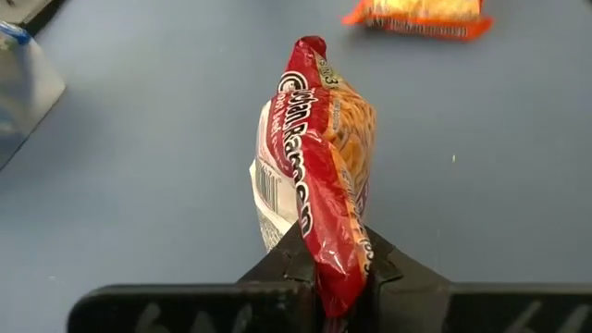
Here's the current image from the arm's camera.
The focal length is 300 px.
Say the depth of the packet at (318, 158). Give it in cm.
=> approx. 9 centimeters
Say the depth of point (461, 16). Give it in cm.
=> approx. 29 centimeters
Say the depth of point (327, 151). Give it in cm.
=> approx. 9 centimeters
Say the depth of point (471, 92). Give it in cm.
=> approx. 27 centimeters
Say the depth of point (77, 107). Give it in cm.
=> approx. 34 centimeters
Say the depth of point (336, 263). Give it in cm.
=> approx. 7 centimeters
